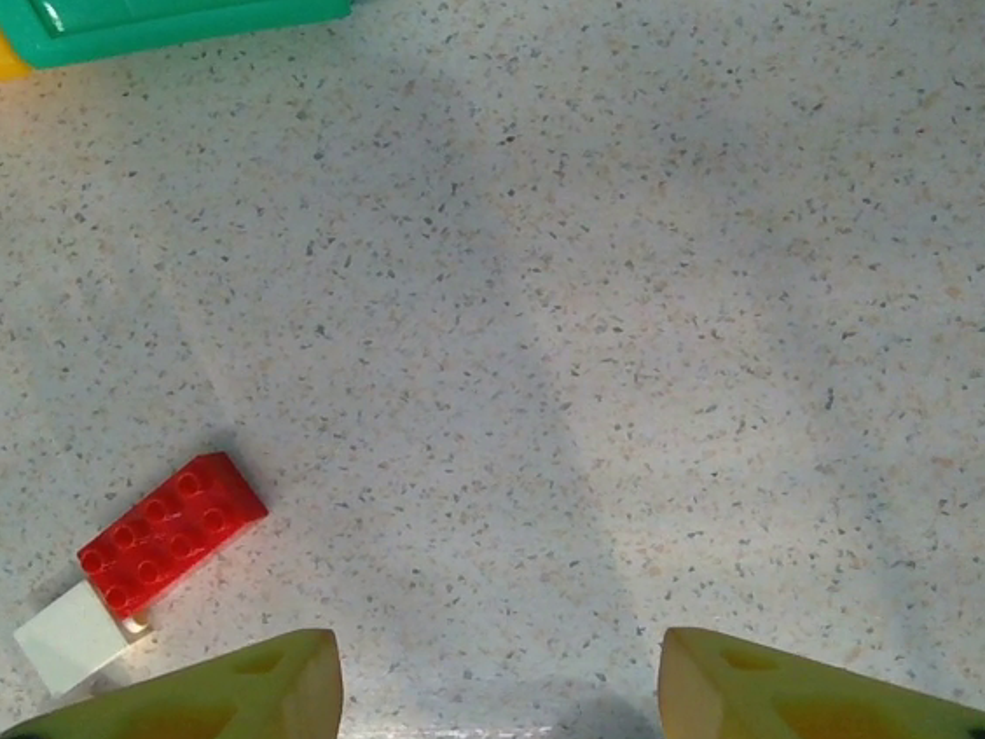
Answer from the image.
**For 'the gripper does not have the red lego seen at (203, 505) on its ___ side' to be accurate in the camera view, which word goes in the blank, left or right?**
Right

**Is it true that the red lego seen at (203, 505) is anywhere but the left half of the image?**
No

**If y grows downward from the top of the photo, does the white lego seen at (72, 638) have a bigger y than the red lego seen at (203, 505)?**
Yes

